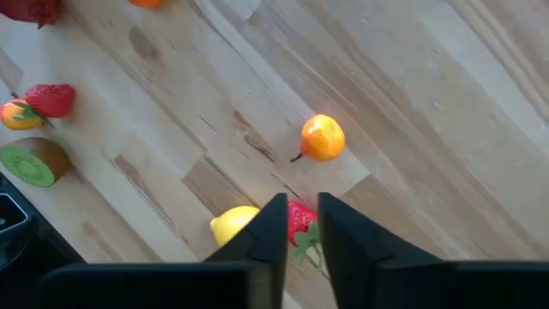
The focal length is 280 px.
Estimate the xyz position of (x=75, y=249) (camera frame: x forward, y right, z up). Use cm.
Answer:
(32.8, -24.5, -11.1)

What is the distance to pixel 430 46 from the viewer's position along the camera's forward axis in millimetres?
175

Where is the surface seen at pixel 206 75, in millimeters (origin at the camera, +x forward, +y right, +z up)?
(223, -60, 65)

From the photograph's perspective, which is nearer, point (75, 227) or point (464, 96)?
point (464, 96)

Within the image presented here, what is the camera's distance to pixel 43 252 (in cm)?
33.7

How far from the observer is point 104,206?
29.6cm

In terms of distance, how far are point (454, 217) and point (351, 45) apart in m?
0.141

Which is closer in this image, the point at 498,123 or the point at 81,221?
the point at 498,123

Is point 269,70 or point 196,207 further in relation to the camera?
point 196,207

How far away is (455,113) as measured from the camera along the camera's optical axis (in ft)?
0.594

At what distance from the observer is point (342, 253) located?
79mm

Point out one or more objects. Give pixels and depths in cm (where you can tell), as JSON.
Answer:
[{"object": "red strawberry", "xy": [299, 218], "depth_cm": 20.7}, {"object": "small orange-yellow fruit", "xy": [323, 138], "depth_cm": 18.5}, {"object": "yellow lemon", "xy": [232, 225]}]

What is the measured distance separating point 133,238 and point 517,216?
0.339 meters

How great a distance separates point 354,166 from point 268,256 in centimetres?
15.9

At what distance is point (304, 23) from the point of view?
0.193m

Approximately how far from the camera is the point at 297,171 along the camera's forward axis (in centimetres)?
22.3

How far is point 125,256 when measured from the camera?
307 millimetres

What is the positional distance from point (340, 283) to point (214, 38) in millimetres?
196
